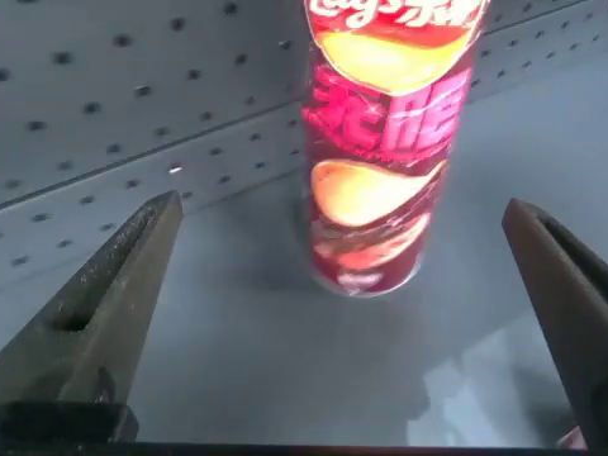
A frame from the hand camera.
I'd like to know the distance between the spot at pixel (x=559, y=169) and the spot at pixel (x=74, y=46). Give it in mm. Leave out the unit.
292

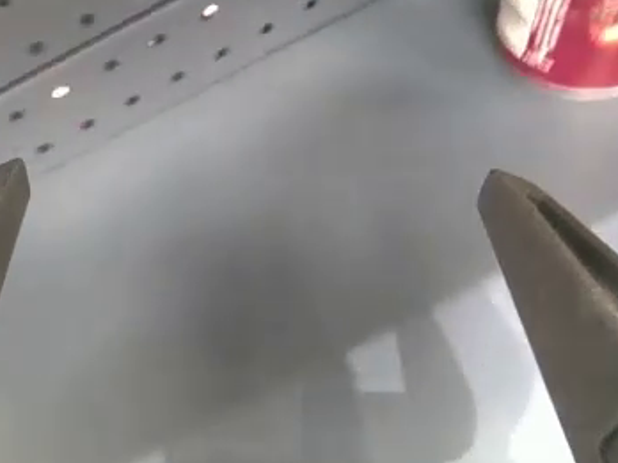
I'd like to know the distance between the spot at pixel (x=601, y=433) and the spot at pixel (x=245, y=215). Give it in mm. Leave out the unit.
174

